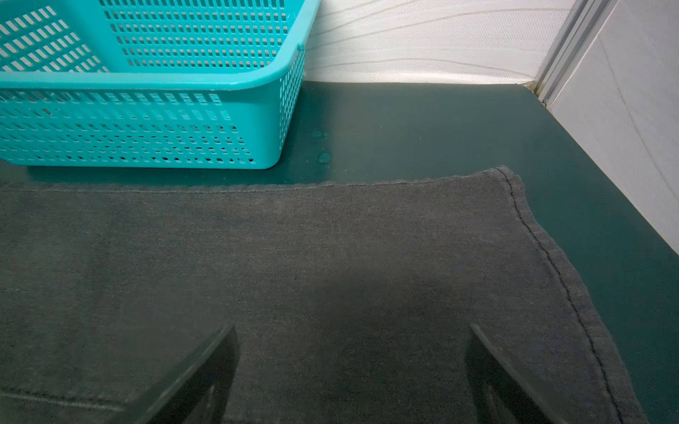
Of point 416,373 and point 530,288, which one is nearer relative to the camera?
point 416,373

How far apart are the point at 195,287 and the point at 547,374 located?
0.242 metres

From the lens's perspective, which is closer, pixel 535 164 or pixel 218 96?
pixel 218 96

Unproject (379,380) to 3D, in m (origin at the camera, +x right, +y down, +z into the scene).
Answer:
(0.024, 0.097, 0.145)

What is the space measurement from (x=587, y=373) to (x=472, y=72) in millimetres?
374

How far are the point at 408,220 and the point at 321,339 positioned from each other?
117 millimetres

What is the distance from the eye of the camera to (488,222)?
21.3cm

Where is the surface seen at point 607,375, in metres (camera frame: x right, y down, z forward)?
(0.163, 0.095, 0.145)

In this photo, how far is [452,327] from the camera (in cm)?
16.2

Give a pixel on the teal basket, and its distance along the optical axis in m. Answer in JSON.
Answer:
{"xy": [146, 85], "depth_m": 0.156}

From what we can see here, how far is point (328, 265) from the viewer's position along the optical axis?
18.8 centimetres

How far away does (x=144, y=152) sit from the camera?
0.751 feet

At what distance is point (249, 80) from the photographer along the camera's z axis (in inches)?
6.14

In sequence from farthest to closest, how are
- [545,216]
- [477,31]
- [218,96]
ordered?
[477,31], [545,216], [218,96]

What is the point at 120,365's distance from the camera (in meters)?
0.148

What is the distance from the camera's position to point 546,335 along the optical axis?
6.25 inches

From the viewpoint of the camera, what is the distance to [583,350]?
15.3 centimetres

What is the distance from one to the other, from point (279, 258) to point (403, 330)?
10.5cm
